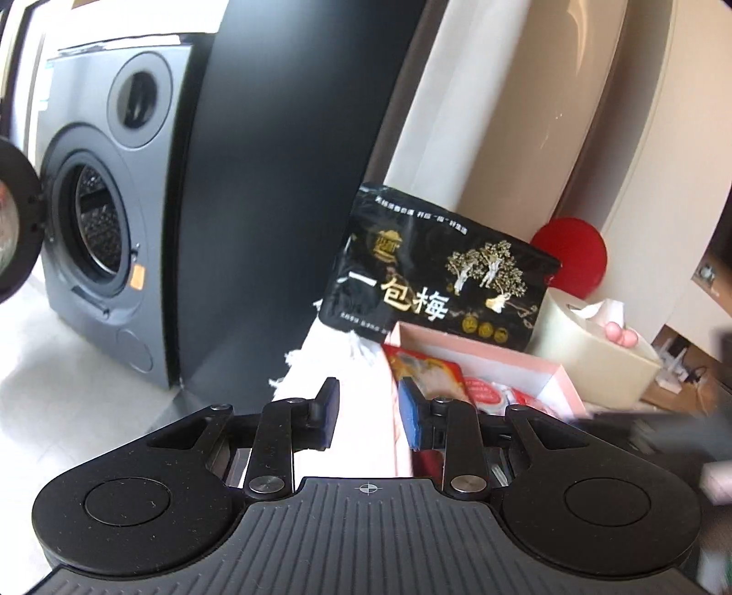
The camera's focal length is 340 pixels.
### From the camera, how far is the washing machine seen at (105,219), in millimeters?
Around 670 mm

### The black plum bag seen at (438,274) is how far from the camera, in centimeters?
Around 35.5 cm

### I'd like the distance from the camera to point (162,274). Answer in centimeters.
Around 60.2 cm

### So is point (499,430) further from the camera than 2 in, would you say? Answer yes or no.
Yes

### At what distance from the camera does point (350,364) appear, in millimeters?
Around 338 mm

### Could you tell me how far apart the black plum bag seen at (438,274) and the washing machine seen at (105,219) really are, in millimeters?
Around 827 mm

